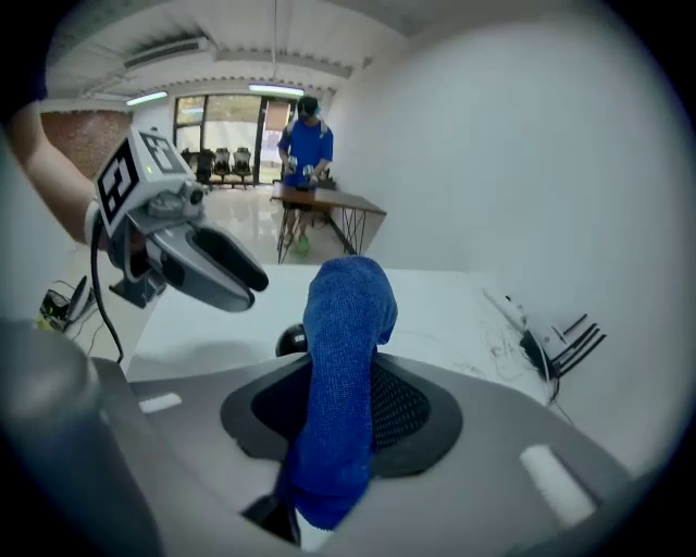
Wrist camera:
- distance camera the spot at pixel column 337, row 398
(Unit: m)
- 0.077 meters
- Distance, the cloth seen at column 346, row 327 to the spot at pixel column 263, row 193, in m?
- 4.439 meters
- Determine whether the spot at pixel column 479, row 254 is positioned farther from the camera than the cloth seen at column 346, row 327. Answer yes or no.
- Yes
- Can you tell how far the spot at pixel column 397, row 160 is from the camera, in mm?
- 1236 millimeters
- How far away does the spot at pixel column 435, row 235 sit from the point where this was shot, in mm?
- 981 millimeters
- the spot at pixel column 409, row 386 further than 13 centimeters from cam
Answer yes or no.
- No
